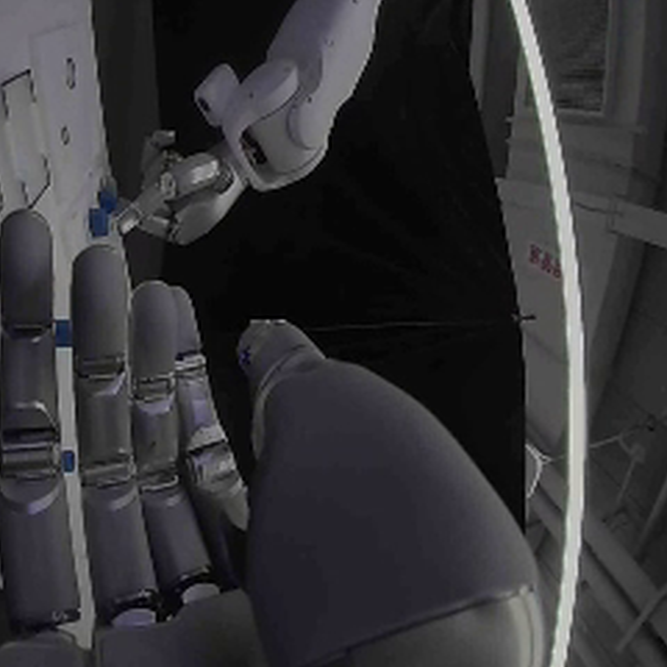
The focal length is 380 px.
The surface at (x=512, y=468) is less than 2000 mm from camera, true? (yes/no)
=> yes
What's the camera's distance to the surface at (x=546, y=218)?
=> 2582 mm
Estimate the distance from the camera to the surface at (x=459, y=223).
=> 919 mm
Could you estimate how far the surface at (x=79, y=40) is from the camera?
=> 260 mm
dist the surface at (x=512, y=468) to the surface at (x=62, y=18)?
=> 1028 mm
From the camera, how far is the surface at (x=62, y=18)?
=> 218 mm
